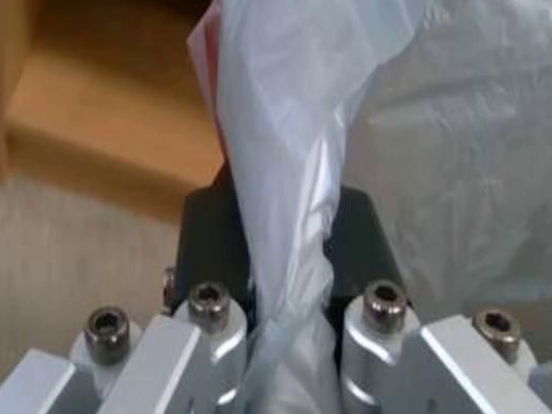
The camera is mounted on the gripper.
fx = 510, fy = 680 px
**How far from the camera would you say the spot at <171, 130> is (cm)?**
49.3 centimeters

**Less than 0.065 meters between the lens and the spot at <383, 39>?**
nope

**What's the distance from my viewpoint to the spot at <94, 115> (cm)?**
46.1 centimeters

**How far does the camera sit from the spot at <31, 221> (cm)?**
45.7 centimeters

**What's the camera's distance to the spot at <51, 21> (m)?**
0.494 meters

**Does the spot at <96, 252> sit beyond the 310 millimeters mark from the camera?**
yep

